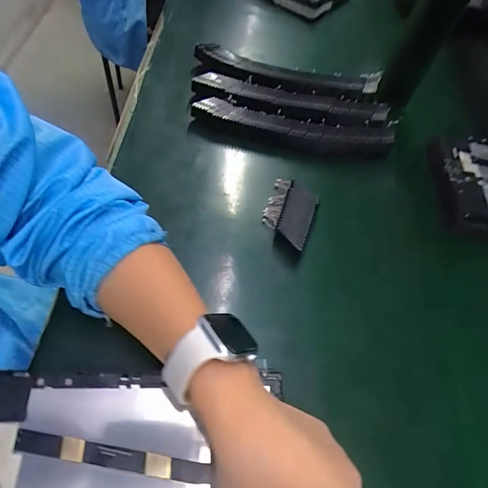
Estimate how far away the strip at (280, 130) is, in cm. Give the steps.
Edge pixels: (191, 113), (391, 147)
Real size ≈ 27.3 cm
Size in pixels = √((391 − 191)² + (147 − 113)²) = 203 px
Focal length ≈ 360 px
Depth = focal length × real size / size in pixels = 360 × 27.3 / 203 = 48.4 cm
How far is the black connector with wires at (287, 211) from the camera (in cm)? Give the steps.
Edge pixels: (278, 178), (302, 252)
Real size ≈ 8.9 cm
Size in pixels = √((302 − 278)² + (252 − 178)²) = 78 px
Depth = focal length × real size / size in pixels = 360 × 8.9 / 78 = 41.1 cm
